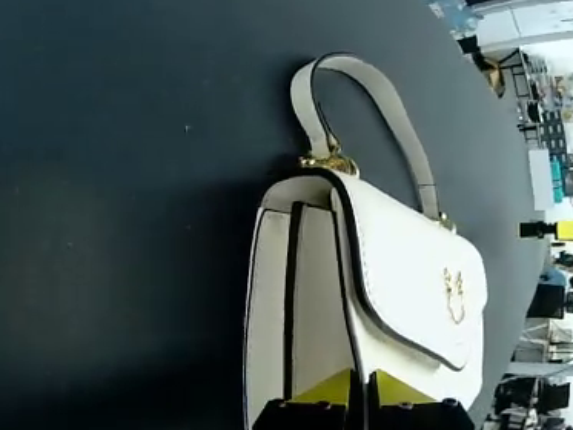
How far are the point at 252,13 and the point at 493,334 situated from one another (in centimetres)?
57.4

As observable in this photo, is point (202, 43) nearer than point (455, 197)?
Yes

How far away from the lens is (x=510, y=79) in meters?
4.223

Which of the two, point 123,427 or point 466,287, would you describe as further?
point 466,287

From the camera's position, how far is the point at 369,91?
0.234m

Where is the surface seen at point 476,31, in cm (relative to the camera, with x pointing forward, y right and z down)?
(324.1, 226.9, -253.7)

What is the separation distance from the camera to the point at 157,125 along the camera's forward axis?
4.92 inches

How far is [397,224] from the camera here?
0.138 metres

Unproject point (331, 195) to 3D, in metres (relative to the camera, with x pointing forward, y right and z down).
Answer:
(0.129, 0.018, -0.008)

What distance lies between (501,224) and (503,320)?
19.7cm

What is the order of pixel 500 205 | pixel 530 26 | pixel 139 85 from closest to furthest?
pixel 139 85 < pixel 500 205 < pixel 530 26

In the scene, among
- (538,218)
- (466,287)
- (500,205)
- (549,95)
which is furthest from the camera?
(549,95)

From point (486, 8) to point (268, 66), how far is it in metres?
4.527

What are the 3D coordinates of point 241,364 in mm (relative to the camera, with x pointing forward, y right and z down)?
(132, -22, 64)

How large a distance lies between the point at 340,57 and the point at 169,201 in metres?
0.145

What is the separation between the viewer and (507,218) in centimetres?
60.8

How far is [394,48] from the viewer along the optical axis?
0.281 m

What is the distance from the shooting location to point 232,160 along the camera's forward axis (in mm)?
149

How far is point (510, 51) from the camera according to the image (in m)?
3.859

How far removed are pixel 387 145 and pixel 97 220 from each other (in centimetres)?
21.4

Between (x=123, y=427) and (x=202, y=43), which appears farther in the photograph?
(x=202, y=43)

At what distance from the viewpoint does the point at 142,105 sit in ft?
0.395

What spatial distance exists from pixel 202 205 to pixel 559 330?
5.305 m
